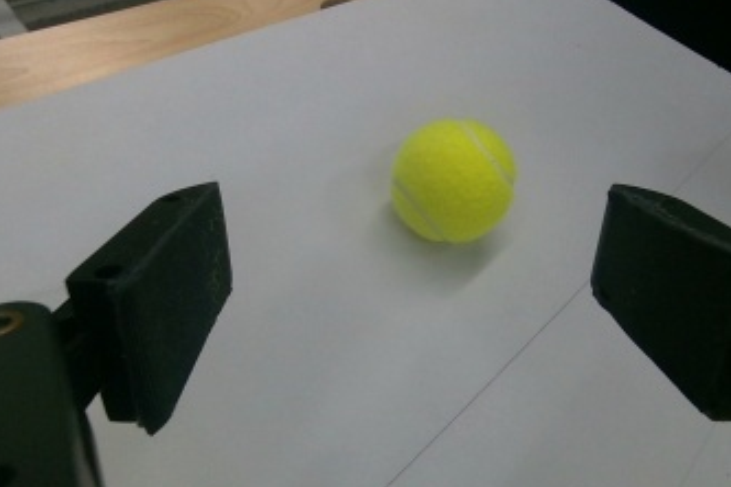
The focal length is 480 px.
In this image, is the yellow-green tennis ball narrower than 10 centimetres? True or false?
true
